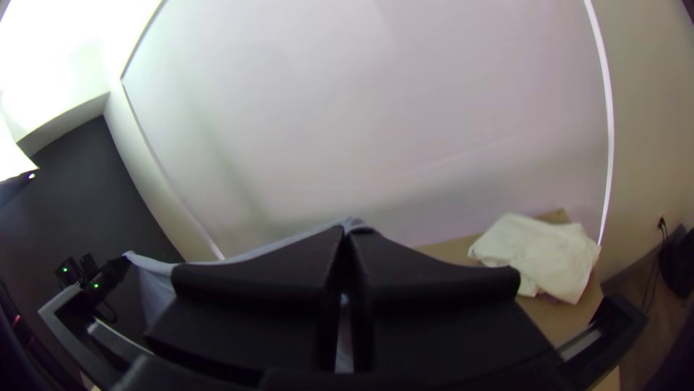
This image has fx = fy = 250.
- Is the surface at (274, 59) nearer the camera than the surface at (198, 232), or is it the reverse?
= surface at (274, 59)
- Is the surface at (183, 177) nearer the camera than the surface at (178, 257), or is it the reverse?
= surface at (183, 177)
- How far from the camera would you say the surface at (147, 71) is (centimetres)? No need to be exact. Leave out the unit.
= 83
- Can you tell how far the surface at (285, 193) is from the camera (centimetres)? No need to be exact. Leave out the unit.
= 91
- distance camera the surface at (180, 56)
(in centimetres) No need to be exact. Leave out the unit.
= 75
